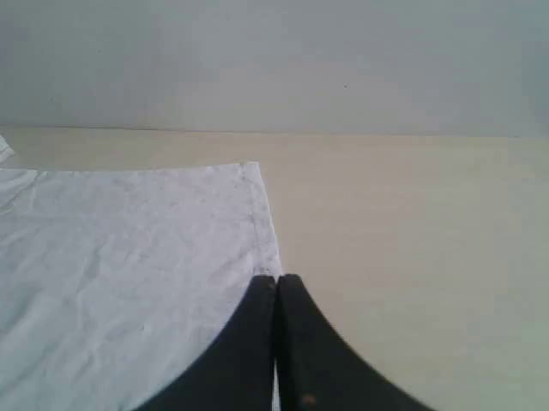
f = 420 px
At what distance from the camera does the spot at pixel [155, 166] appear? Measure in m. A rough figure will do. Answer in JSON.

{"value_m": 0.58}

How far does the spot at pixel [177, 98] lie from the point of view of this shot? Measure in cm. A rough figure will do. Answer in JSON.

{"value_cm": 65}

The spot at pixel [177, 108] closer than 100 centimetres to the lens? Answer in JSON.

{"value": true}

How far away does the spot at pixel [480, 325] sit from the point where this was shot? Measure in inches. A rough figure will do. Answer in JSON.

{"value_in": 14}

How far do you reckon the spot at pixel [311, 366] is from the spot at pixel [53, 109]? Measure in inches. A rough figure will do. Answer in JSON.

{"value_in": 28}

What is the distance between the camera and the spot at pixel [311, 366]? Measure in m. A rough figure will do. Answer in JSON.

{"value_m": 0.07}

